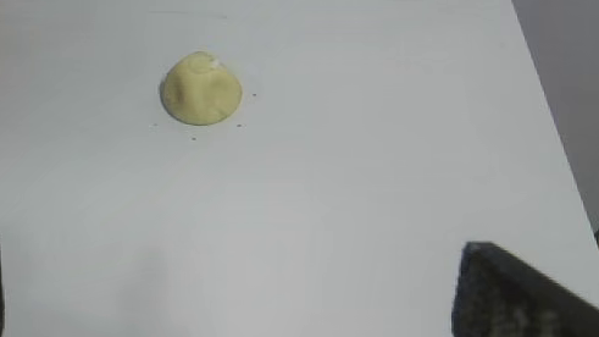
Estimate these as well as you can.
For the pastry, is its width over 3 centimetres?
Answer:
yes
